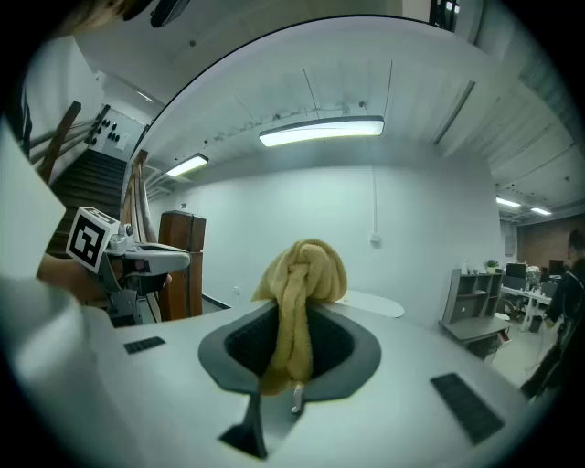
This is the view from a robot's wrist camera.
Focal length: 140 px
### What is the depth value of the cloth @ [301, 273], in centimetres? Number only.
9.7

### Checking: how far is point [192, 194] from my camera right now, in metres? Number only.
2.655

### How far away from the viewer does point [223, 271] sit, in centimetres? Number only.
209.5

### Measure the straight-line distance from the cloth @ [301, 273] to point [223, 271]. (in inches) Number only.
94.1

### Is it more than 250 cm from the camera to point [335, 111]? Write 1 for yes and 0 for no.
0

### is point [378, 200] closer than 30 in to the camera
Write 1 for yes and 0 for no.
0

